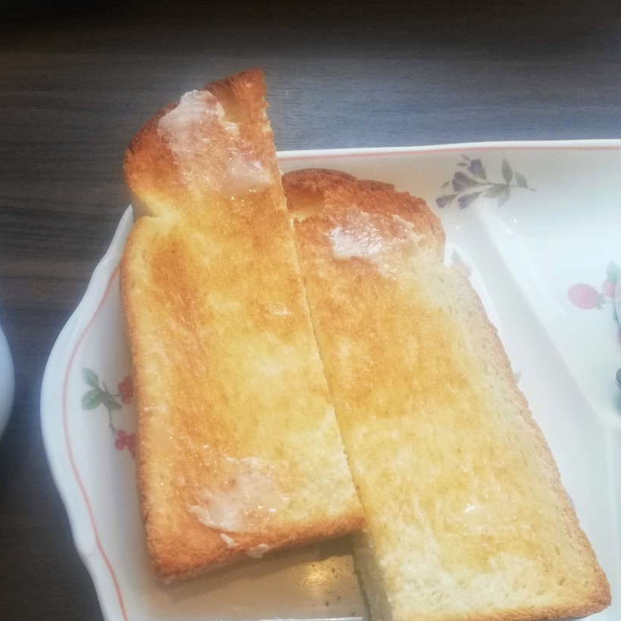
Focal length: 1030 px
Estimate how far from the lens the toast slice near [226, 345] is. A rough figure will do. Use a full sentence.
=> Along the camera's viewing axis, the toast slice near [226, 345] is 11 inches out.
How far do you reckon the toast slice near [226, 345] is from pixel [504, 313]? A rough figure will do. Use a full sentence.
=> The estimated distance from pixel [504, 313] to the toast slice near [226, 345] is 3 inches.
From this vantage point, how far off is pixel [606, 525]? A rough figure will do. Tell me briefly.
=> The distance from the camera to pixel [606, 525] is 11 inches.
how far between pixel [573, 106] and pixel [383, 332]
A rough figure will do. Tell me briefly.
=> The distance from pixel [573, 106] to pixel [383, 332] is 5 inches.
So how far away from us is pixel [573, 106] in this picture? A rough figure will do. Tell me briefly.
=> Judging by eye, pixel [573, 106] is 13 inches from the camera.
